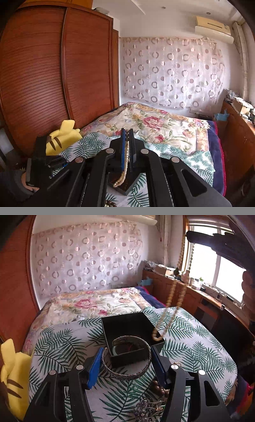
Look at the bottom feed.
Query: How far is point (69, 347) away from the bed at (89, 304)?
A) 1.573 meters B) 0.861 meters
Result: B
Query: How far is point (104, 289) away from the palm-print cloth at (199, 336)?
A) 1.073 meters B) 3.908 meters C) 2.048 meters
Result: C
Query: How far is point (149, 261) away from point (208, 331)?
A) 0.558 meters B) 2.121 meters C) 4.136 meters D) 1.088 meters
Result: B
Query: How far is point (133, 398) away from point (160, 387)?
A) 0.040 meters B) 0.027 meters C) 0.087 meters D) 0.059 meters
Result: D
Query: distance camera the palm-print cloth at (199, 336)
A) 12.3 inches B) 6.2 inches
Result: A
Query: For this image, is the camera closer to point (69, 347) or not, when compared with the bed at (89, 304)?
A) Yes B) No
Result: A
